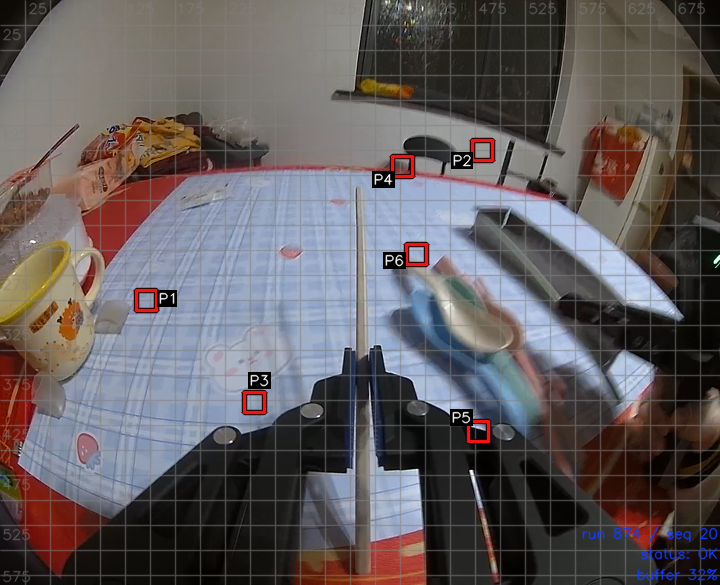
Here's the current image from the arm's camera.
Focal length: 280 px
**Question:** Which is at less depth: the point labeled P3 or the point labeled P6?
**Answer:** the point labeled P3

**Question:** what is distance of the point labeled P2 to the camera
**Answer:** 1.355 m

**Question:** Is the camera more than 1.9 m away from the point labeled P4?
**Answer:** no

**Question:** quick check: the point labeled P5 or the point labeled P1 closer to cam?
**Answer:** the point labeled P5

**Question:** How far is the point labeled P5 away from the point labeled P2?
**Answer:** 1.678 m

